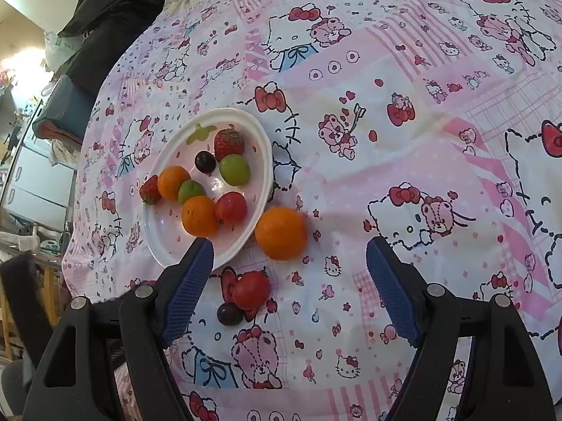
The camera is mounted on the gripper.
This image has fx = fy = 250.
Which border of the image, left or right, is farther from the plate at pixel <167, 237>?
right
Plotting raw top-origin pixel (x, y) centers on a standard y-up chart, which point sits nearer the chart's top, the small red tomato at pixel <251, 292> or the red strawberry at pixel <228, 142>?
the small red tomato
